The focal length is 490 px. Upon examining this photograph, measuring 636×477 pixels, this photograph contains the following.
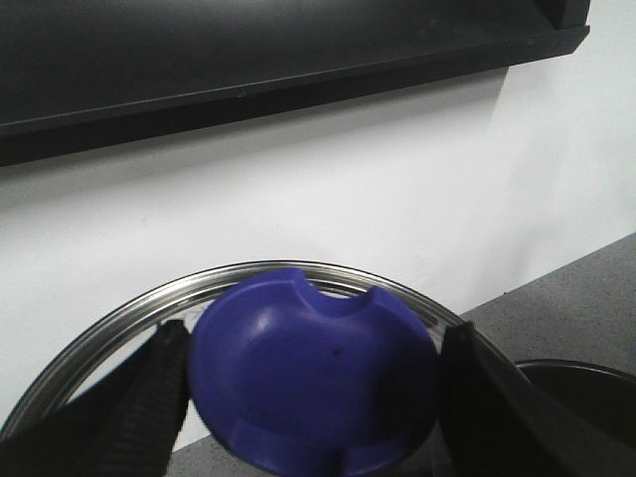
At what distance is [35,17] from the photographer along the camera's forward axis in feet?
0.846

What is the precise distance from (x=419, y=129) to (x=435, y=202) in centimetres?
8.6

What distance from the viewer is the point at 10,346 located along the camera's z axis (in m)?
0.341

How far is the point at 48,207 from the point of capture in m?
0.324

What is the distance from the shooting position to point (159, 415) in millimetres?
88

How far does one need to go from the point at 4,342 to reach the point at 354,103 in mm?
317

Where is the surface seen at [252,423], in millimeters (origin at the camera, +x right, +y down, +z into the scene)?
(-14, 45, 107)

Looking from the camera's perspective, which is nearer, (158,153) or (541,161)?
(158,153)

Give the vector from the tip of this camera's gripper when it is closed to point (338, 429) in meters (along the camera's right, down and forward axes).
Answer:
(0.005, 0.015, -0.004)

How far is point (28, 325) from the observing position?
1.123ft

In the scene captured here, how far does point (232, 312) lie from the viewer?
0.128 meters

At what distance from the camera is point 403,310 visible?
0.135 m

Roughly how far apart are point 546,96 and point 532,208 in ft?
0.442

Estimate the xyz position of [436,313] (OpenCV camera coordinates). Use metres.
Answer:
(0.050, 0.040, 0.207)

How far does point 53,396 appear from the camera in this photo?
0.164 m

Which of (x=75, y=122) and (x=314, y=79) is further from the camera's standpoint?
(x=314, y=79)

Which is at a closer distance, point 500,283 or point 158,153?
point 158,153

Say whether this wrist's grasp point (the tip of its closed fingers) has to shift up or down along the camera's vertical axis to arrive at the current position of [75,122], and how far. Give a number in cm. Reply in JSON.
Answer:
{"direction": "up", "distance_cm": 8.4}

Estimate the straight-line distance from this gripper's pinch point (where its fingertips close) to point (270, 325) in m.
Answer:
0.021

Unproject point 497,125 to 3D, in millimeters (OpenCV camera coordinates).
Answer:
(189, -98, 520)

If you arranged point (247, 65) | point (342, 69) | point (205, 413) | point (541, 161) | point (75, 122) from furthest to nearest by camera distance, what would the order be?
1. point (541, 161)
2. point (342, 69)
3. point (247, 65)
4. point (75, 122)
5. point (205, 413)

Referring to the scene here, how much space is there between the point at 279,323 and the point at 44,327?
0.286 meters

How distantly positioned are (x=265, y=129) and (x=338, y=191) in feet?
0.307

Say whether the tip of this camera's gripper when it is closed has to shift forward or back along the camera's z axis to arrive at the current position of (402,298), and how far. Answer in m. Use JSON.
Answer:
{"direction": "forward", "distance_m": 0.095}

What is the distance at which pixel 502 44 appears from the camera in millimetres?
389

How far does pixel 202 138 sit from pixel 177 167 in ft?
0.091

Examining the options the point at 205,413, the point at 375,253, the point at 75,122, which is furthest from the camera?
the point at 375,253
